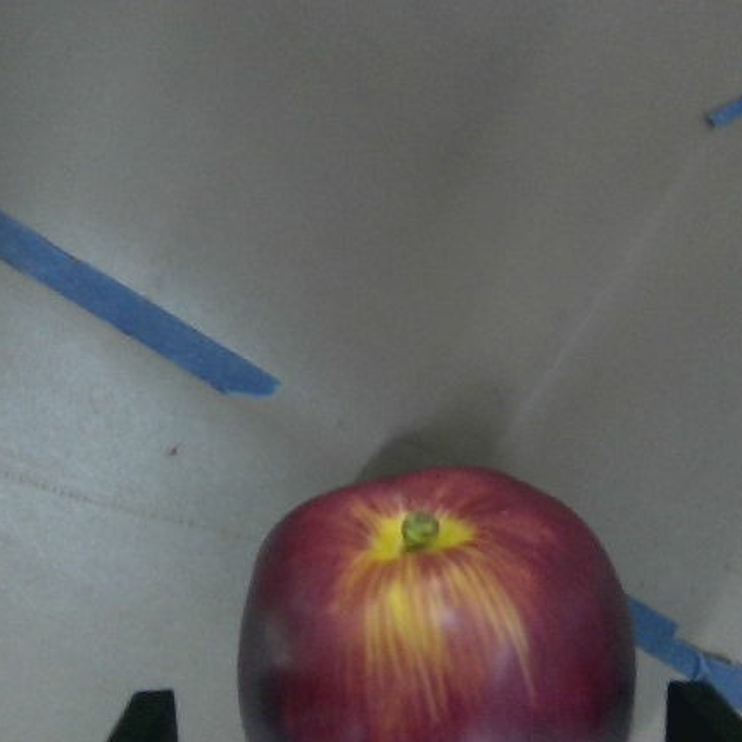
Operator: Tell me how the hand must move, in its own frame, to be at the maroon apple. Use cm.
Robot: Right 0.0 cm, up 2.6 cm and back 3.5 cm
